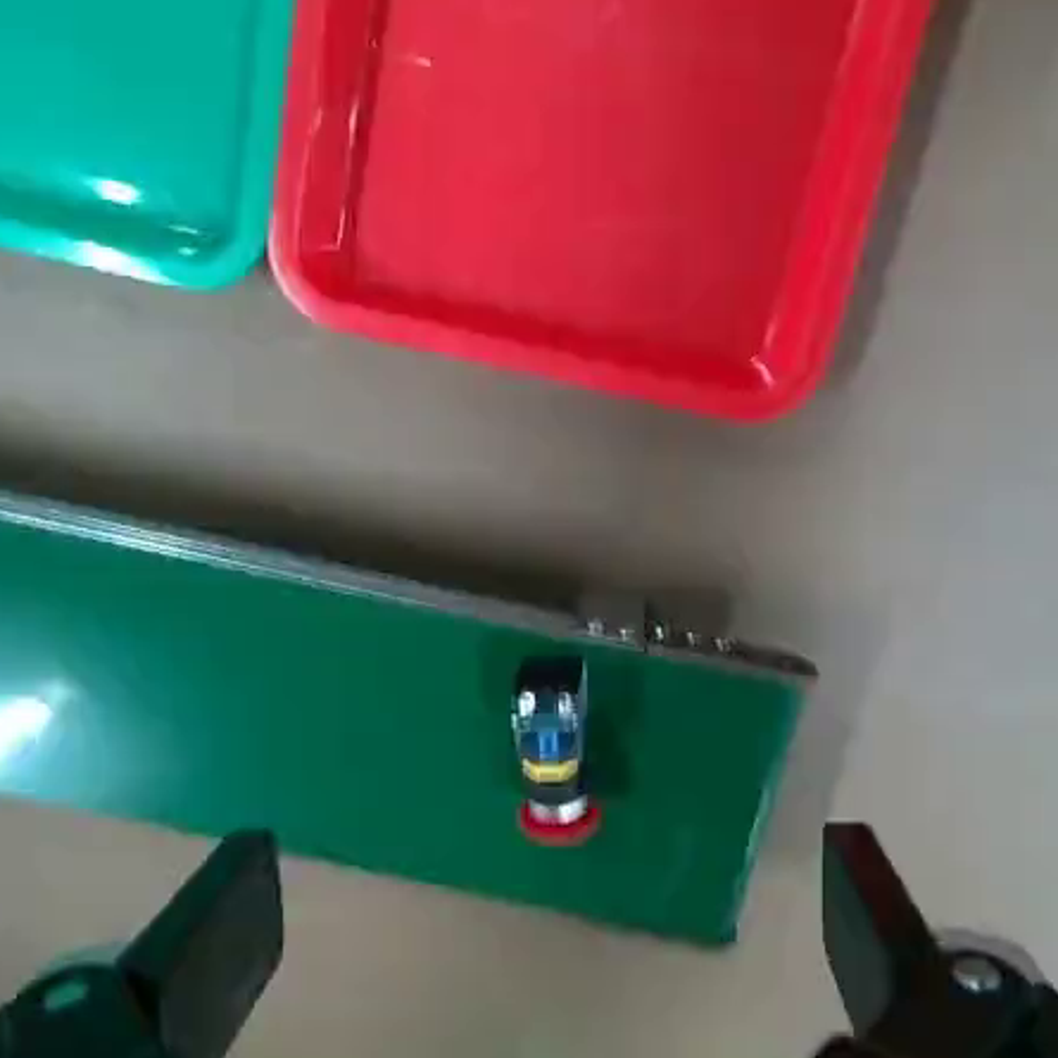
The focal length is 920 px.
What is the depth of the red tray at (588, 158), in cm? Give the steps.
Physical size ≈ 26.6 cm
Edge pixels: (285, 114), (880, 181)
Size in pixels = sqrt((880 - 285)^2 + (181 - 114)^2) = 599 px
Depth = focal length * physical size / size in pixels = 920 * 26.6 / 599 = 40.9 cm
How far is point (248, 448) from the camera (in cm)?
48.2
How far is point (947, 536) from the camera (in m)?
0.477
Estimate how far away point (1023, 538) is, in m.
0.475
